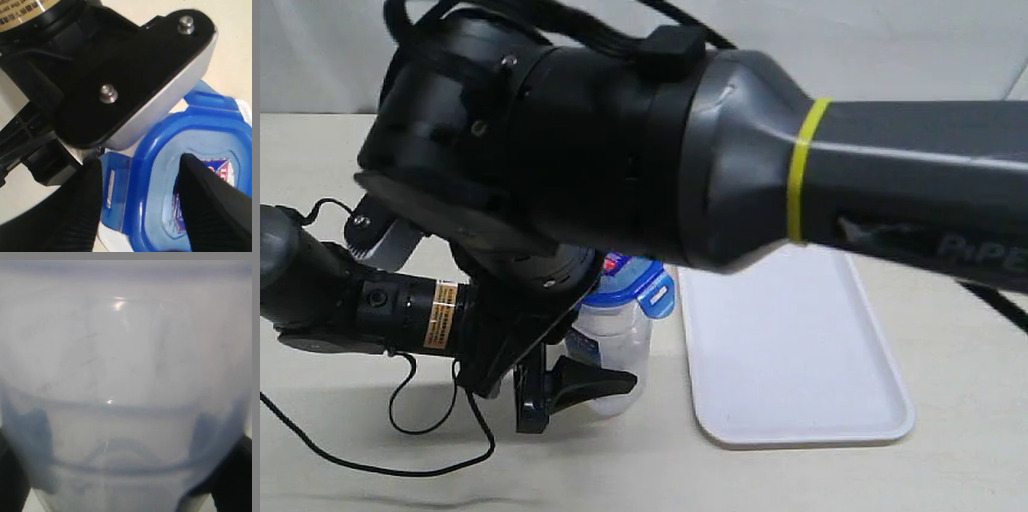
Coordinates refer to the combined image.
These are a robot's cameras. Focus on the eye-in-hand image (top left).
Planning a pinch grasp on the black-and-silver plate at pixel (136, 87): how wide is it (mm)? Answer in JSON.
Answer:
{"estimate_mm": 31}
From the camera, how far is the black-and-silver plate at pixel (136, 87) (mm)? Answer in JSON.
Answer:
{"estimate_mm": 92}
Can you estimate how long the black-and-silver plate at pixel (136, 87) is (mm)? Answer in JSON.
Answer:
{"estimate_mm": 70}
